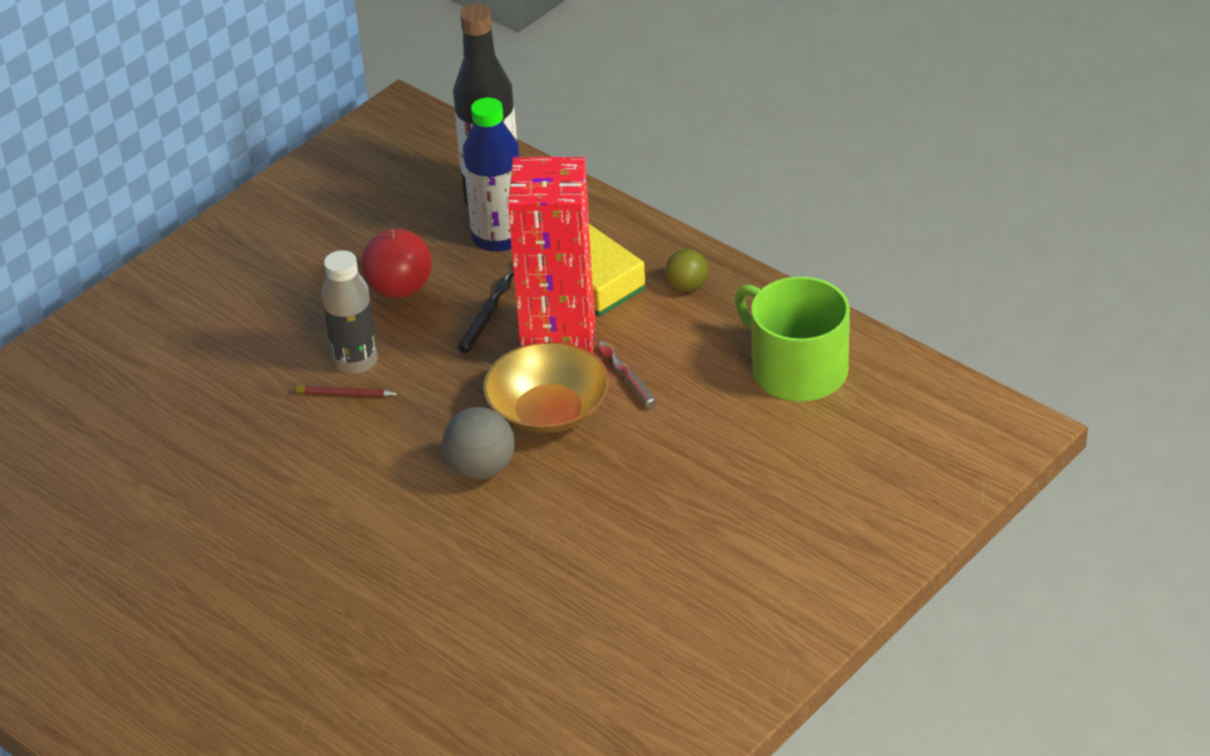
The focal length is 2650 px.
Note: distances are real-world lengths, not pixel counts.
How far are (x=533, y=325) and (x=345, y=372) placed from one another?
194 mm

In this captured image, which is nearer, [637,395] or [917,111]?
[637,395]

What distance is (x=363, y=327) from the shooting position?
2.540 meters

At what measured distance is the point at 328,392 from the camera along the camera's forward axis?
8.354 feet

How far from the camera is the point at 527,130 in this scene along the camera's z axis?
4.364 m

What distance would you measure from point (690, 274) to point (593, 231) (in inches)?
4.61

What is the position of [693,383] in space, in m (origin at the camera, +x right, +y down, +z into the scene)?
(0.085, 0.005, 2.541)

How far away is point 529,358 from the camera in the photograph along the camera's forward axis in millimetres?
2543

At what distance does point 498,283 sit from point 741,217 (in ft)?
5.137

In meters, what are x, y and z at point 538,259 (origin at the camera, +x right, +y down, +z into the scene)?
(-0.062, -0.111, 2.475)

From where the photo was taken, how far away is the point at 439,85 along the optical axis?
14.658 ft

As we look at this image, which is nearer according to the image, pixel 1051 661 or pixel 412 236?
pixel 412 236

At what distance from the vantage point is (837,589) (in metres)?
2.336

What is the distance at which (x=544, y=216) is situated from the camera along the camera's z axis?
244.0 centimetres

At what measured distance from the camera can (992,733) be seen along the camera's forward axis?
338.5cm

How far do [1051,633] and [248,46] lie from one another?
1.373 meters

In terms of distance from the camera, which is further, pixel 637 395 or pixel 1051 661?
pixel 1051 661
